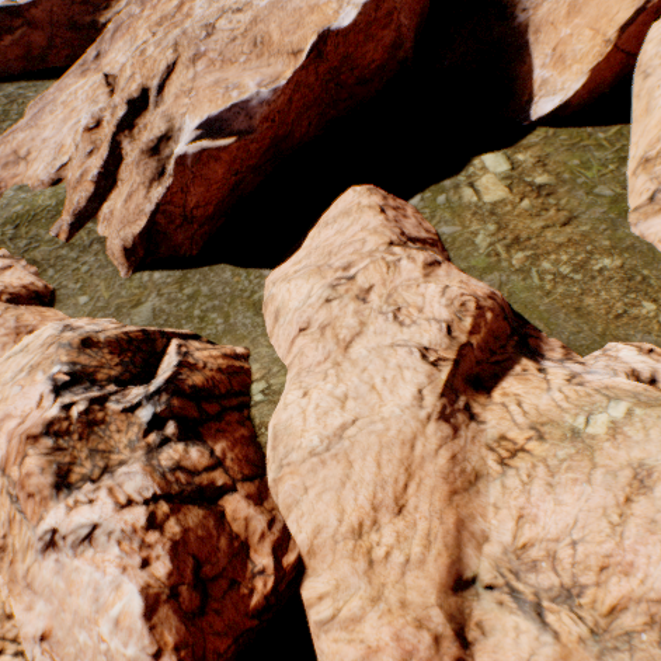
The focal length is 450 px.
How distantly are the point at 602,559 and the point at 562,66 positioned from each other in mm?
28702

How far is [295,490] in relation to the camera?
50.2ft

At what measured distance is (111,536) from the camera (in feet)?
40.7

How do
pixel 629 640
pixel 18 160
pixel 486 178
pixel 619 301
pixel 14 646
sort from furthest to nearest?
pixel 18 160, pixel 486 178, pixel 619 301, pixel 14 646, pixel 629 640

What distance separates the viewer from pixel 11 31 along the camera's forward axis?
174ft

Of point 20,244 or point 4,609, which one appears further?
point 20,244

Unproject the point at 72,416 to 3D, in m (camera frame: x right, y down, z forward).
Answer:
(-9.06, 3.03, 14.68)

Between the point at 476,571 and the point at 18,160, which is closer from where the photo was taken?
the point at 476,571

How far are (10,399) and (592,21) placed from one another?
1431 inches

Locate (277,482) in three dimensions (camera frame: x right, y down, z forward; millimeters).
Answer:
(-1953, 5498, 15630)

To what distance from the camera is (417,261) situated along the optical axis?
65.3 ft

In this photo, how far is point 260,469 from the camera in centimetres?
1616

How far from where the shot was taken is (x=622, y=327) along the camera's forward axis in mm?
19955

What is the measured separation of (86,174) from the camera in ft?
105

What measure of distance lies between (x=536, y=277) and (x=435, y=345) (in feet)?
27.8

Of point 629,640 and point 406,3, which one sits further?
point 406,3

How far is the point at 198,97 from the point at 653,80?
2394 centimetres

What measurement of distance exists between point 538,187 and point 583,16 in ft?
37.6

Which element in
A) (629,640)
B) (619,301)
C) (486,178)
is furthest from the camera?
(486,178)

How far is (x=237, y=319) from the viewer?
944 inches

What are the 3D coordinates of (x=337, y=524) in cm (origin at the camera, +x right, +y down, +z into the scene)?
(19, 639, 1434)

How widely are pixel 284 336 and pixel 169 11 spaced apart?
1654 inches

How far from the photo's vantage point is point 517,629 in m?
12.4
